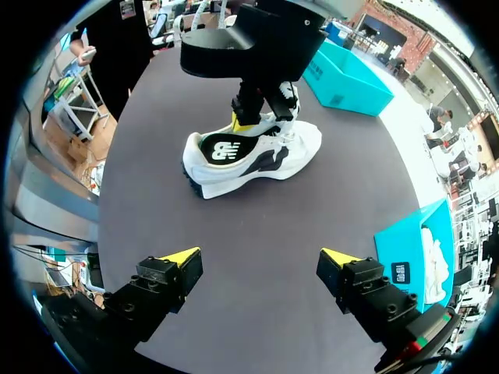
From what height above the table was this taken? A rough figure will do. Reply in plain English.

It's 12 inches up.

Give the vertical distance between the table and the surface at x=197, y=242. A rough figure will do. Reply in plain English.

Its height is 0 inches.

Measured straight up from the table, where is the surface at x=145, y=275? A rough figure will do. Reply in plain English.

It's 9 inches up.

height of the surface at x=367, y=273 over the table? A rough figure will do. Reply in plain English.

Its height is 9 inches.

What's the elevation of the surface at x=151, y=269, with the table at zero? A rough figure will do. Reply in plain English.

Its height is 9 inches.

